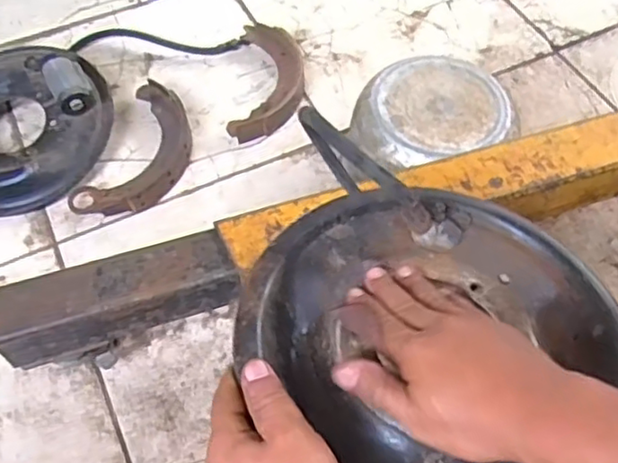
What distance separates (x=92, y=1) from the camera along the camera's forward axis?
1076mm

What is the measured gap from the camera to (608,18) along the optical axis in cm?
106.1

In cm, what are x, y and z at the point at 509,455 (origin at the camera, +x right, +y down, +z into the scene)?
(10.5, 11.7, 34.3)

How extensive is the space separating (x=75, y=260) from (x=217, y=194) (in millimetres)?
199

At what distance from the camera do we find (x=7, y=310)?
1.987 ft

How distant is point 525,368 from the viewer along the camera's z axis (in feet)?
1.135

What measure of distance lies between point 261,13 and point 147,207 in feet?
1.336

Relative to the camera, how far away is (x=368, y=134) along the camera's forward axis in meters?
0.787

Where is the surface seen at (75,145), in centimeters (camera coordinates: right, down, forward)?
(-31.1, -11.4, 87.3)

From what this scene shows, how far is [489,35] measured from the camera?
3.407 ft

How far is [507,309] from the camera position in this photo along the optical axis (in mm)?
469

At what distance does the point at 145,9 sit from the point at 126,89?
0.182 metres

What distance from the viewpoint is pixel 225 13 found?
1.062 m

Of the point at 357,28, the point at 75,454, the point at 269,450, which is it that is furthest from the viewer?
the point at 357,28

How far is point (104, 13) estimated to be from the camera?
106.0cm

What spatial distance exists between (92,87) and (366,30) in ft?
1.423

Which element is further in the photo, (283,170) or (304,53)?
(304,53)

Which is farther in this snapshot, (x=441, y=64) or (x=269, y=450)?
(x=441, y=64)

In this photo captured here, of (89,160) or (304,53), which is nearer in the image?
(89,160)

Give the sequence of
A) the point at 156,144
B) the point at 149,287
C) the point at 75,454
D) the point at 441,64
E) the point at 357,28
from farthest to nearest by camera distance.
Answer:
the point at 357,28 > the point at 156,144 > the point at 441,64 > the point at 75,454 > the point at 149,287

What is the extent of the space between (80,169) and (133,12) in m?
0.332

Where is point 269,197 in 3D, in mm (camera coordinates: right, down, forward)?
(-55, -47, 905)

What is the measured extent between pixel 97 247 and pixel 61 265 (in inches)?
1.94
